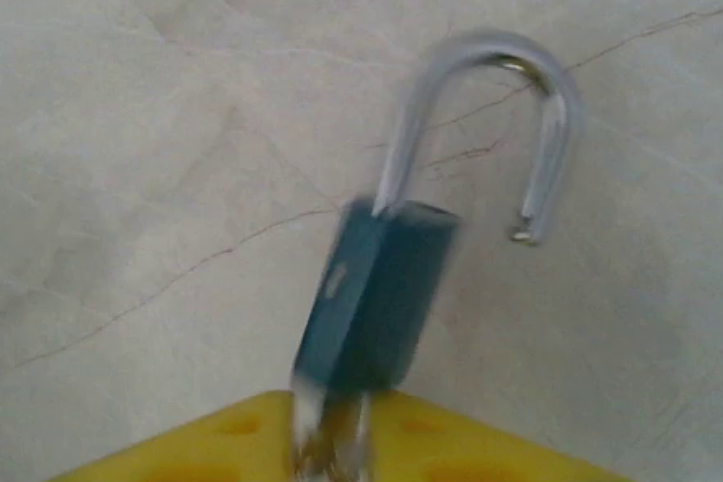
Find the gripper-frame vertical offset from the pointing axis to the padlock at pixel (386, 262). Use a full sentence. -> The gripper's vertical error to the padlock at pixel (386, 262), expressed in its own frame, is 2.4 centimetres up.
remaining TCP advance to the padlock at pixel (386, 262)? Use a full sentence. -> Only counting the approach direction, the padlock at pixel (386, 262) is forward of the fingertip plane by 0.6 centimetres.
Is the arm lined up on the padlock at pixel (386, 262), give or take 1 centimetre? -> nope
